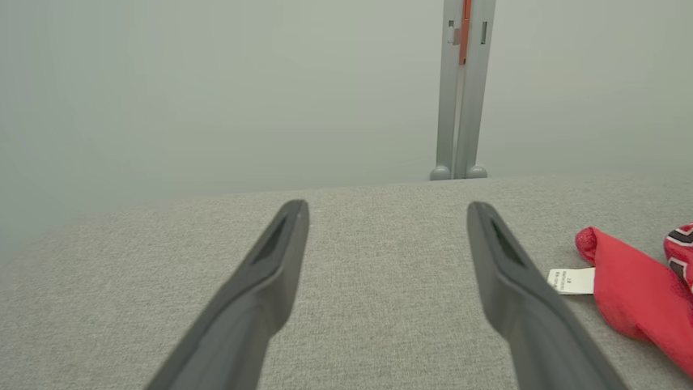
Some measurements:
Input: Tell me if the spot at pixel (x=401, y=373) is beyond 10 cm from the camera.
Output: yes
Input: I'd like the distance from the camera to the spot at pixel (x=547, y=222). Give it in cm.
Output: around 34.4 cm
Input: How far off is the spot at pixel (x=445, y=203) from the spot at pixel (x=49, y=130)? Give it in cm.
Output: around 69.9 cm
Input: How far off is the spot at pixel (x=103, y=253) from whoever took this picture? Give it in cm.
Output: around 36.2 cm
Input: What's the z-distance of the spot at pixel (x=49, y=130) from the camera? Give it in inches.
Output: around 27.9 in
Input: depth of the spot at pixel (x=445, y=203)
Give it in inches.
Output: around 15.5 in
